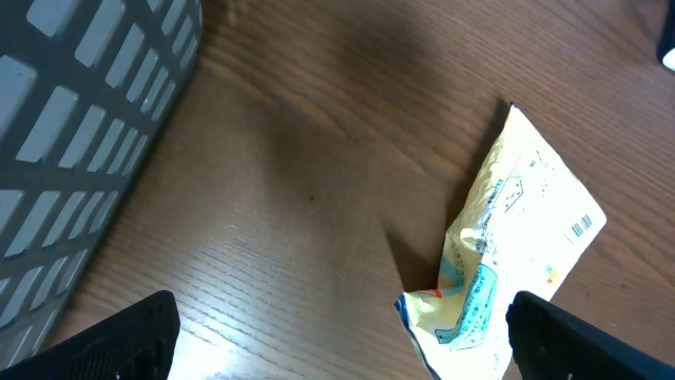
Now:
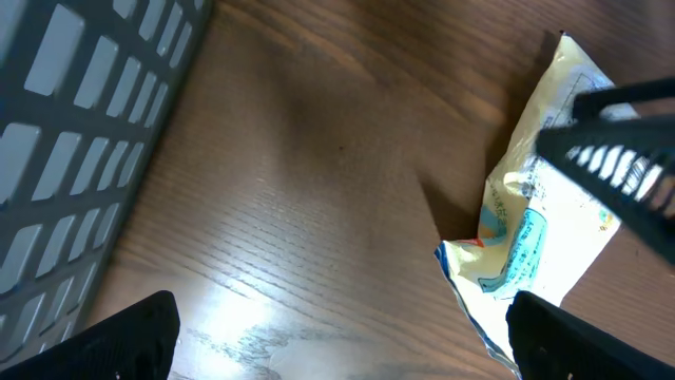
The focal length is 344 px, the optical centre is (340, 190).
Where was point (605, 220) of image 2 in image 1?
[551, 273]
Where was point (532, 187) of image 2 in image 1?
[484, 243]
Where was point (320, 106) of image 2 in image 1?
[293, 157]
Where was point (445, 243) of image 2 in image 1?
[405, 295]
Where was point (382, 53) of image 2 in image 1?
[353, 112]
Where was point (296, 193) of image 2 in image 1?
[267, 240]
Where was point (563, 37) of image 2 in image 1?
[513, 108]
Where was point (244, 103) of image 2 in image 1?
[220, 152]
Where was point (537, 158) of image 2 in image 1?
[489, 217]
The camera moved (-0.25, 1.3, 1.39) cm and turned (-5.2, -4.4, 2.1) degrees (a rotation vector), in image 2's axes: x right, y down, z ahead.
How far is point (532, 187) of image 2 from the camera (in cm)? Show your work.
In image 1: (484, 243)
Lens distortion: small
Without the rotation = (484, 243) rotated by (5.2, 4.4, -2.1) degrees = (516, 207)
Disparity in y = 207 − 187 = 20 px
Pixels from centre = 207 − 190 = 17 px
Depth = (focal length × move down − pixels from centre × move ahead) ÷ disparity = (344 × 1.3 − 17 × 1.39) ÷ 20 = (447.2 − 23.63) ÷ 20 = 423.57 ÷ 20 = 21.2 cm
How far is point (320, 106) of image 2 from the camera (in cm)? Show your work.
In image 1: (293, 157)
Lens distortion: small
Without the rotation = (293, 157) rotated by (5.2, 4.4, -2.1) degrees = (318, 127)
Disparity in y = 127 − 106 = 21 px
Pixels from centre = 127 − 190 = -63 px
Depth = (focal length × move down − pixels from centre × move ahead) ÷ disparity = (344 × 1.3 − (-63) × 1.39) ÷ 21 = (447.2 − (-87.57)) ÷ 21 = 534.77 ÷ 21 = 25.5 cm
